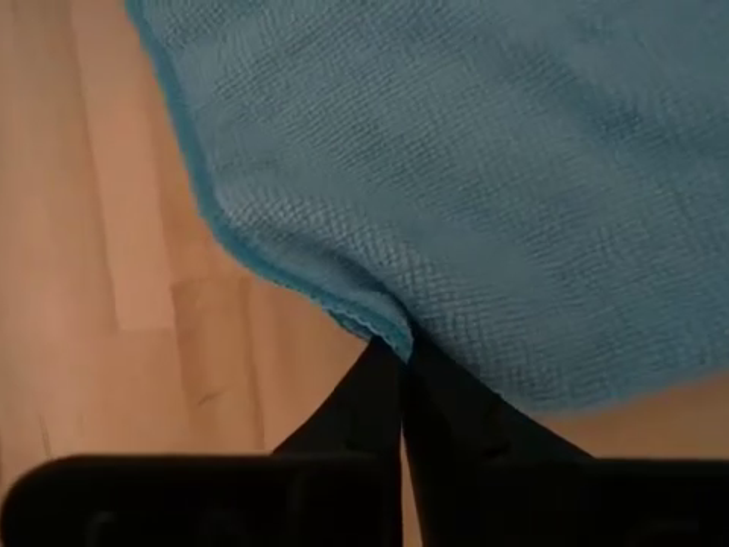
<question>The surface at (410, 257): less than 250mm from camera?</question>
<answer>yes</answer>
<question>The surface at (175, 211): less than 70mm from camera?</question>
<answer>no</answer>
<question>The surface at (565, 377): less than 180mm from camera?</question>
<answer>yes</answer>
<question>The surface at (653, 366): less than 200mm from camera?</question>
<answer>yes</answer>
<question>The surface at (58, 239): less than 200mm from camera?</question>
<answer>yes</answer>
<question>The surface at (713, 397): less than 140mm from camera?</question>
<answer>yes</answer>
